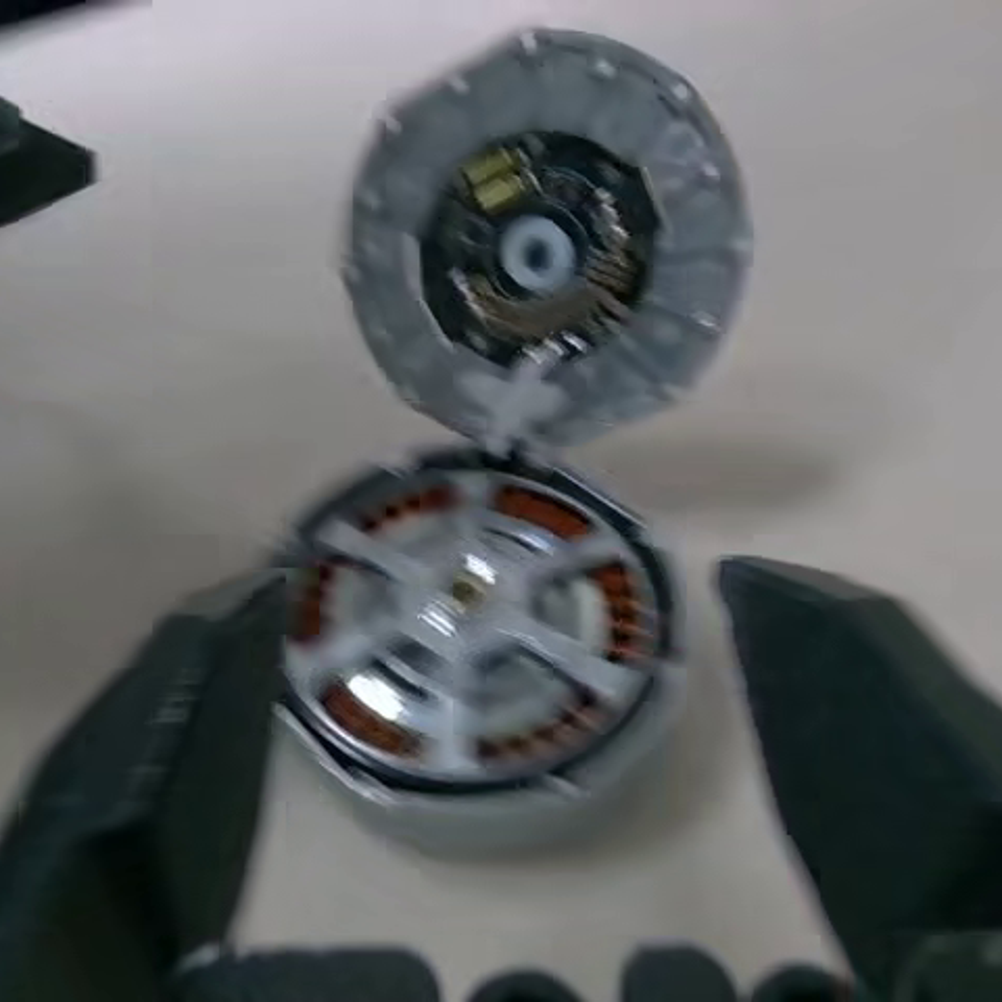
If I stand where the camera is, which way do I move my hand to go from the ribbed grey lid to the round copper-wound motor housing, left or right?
left
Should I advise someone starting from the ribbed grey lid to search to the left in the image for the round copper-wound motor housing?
yes
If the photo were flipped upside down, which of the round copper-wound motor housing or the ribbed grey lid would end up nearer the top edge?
the round copper-wound motor housing
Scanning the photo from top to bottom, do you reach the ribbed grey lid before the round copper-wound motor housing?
yes
